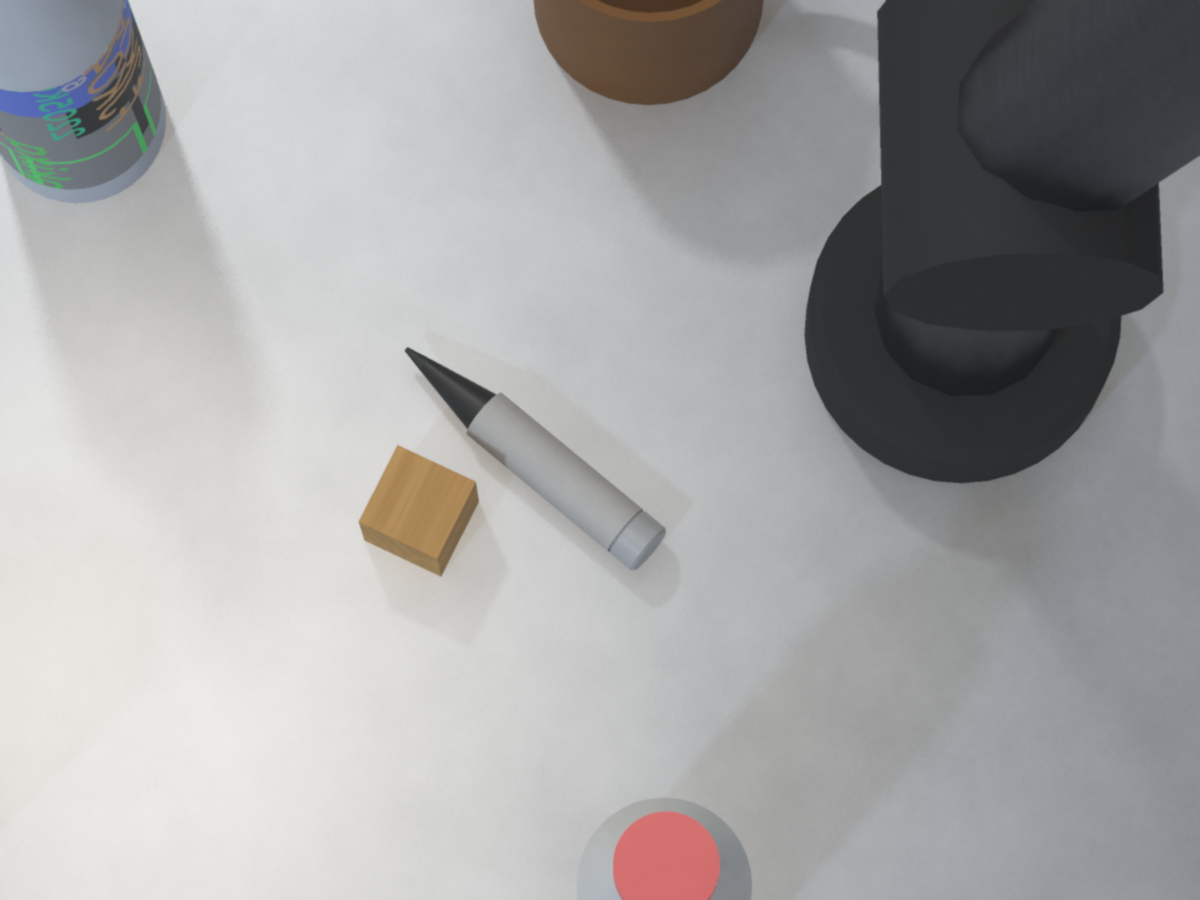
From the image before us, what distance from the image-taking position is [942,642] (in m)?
1.18

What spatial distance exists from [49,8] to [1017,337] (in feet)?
1.01

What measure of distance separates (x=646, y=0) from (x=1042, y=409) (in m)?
0.20

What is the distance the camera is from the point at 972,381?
3.766ft

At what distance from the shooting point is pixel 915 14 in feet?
3.29

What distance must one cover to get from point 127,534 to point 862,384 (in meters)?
0.25

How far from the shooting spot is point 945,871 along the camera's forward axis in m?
1.16

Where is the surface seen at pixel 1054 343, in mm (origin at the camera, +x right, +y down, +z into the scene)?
(146, -34, 1169)

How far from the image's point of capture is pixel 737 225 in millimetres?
1216

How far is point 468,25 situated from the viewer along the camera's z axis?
4.046 feet

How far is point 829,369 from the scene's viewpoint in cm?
116.9

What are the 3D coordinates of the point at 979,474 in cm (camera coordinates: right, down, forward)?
(12.3, 0.8, 117.9)

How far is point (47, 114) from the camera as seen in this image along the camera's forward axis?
1.13 meters

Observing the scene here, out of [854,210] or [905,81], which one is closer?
[905,81]

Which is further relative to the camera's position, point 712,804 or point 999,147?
point 712,804

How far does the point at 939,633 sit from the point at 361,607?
0.619 ft

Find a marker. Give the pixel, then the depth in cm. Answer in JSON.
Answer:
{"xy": [547, 465], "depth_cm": 117.8}

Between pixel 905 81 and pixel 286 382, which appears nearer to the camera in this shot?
pixel 905 81
